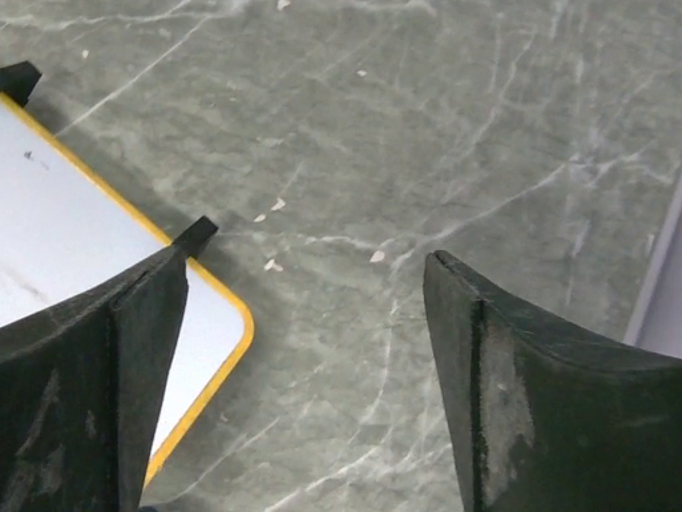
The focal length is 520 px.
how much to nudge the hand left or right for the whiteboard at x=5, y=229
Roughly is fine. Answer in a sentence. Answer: Lining my fingers up with the whiteboard at x=5, y=229 takes a sideways move of 0.16 m to the left.
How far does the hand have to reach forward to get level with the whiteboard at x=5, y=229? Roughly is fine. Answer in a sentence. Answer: The forward distance from the fingertips along the gripper's pointing direction to the whiteboard at x=5, y=229 is 0.08 m.
